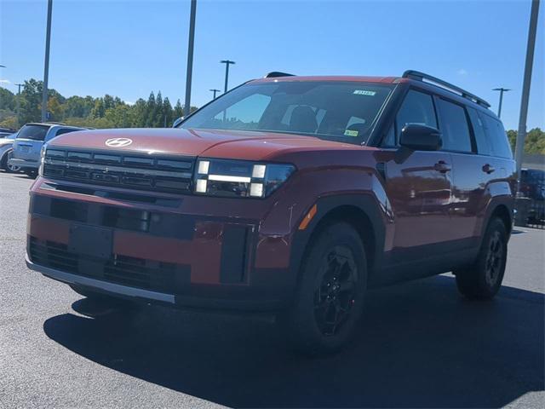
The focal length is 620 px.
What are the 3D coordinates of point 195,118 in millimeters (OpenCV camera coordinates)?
(-703, -781, 5680)

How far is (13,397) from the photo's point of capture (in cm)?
330

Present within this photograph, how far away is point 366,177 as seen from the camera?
4406 millimetres

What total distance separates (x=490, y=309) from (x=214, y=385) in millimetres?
3933

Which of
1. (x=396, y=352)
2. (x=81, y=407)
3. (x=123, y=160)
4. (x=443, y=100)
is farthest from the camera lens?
(x=443, y=100)

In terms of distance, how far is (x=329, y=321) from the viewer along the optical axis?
4.28m

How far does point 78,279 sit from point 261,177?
52.7 inches

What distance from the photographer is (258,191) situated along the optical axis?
3.68 m

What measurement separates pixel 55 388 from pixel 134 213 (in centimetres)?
107

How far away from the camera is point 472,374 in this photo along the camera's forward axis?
170 inches

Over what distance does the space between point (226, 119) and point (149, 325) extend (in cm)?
188

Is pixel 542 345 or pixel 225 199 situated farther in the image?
pixel 542 345

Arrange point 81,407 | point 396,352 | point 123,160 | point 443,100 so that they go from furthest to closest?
point 443,100 → point 396,352 → point 123,160 → point 81,407

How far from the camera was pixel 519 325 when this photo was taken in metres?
5.96

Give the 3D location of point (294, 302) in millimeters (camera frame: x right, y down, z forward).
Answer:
(137, 614, 3920)

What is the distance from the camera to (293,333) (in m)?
4.00

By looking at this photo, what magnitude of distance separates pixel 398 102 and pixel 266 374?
8.10 feet

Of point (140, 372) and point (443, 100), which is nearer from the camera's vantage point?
point (140, 372)

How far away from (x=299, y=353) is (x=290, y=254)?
0.83 metres

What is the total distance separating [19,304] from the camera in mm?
5008

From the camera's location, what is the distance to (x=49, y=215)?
413cm

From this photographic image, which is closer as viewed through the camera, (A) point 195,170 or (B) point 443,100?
(A) point 195,170

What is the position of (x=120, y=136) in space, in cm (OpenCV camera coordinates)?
(-103, -46, 421)
